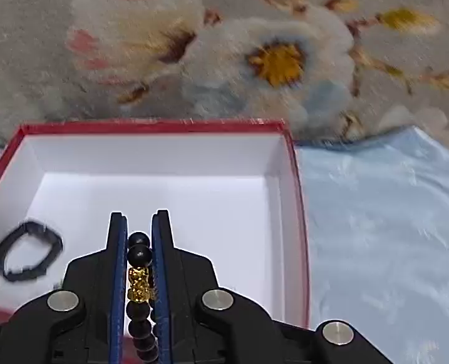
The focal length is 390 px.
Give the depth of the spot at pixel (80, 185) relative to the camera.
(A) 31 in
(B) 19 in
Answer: B
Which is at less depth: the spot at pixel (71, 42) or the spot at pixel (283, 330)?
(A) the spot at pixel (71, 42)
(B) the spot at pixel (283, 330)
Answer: B
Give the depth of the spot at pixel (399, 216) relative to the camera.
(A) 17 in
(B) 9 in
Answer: A
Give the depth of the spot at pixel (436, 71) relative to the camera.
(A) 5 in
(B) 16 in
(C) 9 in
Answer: B
